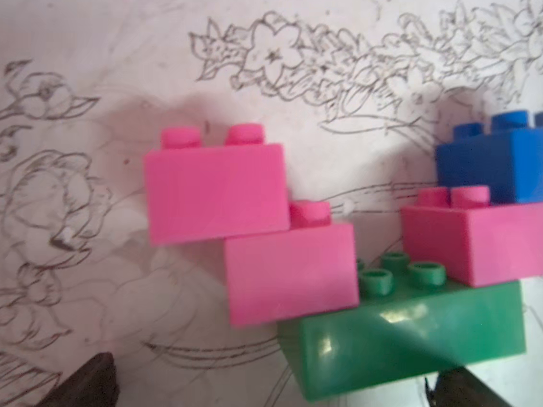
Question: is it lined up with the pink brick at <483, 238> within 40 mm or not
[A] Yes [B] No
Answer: B

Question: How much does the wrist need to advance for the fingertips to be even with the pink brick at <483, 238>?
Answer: 0.4 in

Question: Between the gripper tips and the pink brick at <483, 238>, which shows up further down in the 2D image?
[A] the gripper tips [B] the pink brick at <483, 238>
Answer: A

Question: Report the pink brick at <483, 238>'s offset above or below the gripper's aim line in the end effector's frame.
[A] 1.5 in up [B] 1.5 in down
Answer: A

